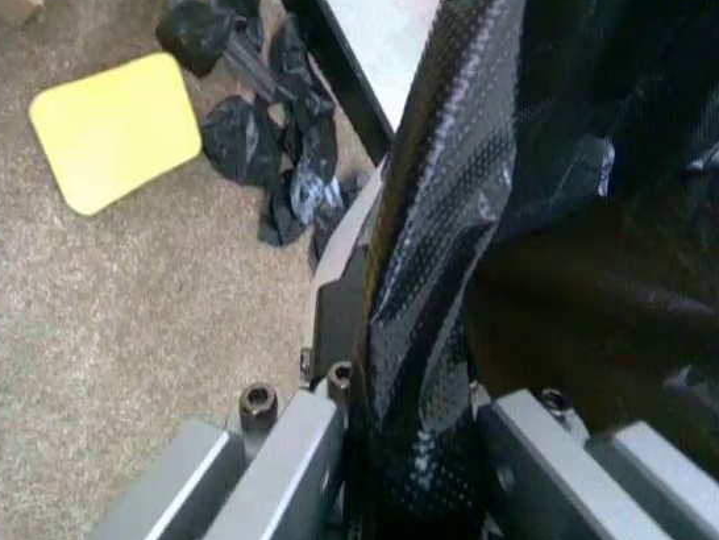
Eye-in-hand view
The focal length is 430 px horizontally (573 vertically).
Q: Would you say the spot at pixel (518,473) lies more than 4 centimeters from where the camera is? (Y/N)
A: Y
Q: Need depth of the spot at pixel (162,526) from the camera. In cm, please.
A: It's about 6.2 centimeters away.
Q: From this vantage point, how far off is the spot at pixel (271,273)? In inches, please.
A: Its depth is about 18.9 inches.
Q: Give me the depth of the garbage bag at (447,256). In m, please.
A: Approximately 0.076 meters.
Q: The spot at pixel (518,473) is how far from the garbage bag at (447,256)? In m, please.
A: It's about 0.033 meters.
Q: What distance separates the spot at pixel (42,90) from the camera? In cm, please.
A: Somewhere near 29.5 centimeters.
